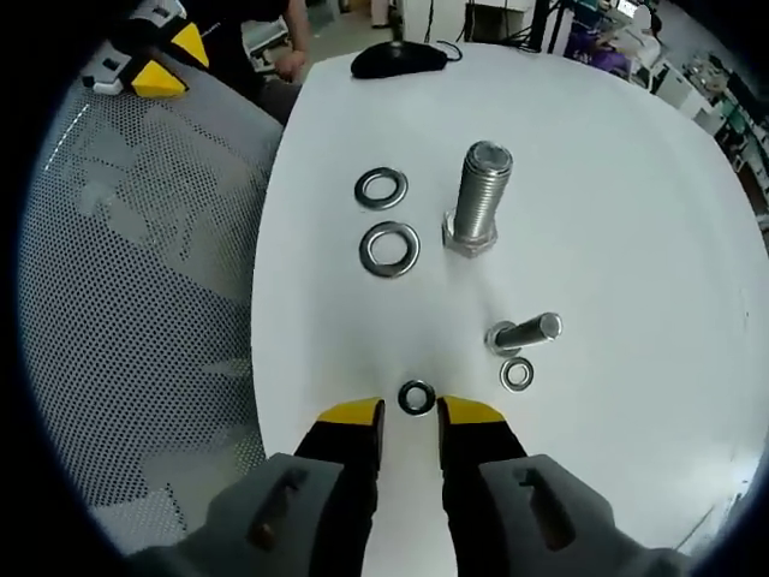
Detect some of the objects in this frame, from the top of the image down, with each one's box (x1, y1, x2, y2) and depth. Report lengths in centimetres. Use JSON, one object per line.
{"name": "large metal bolt", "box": [442, 141, 513, 257], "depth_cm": 12.4}
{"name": "small metal washer", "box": [354, 167, 407, 210], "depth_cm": 16.2}
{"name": "small metal washer", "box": [359, 221, 421, 278], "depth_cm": 14.9}
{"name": "large metal bolt", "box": [484, 313, 562, 357], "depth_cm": 10.6}
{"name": "small metal washer", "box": [500, 357, 533, 392], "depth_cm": 12.0}

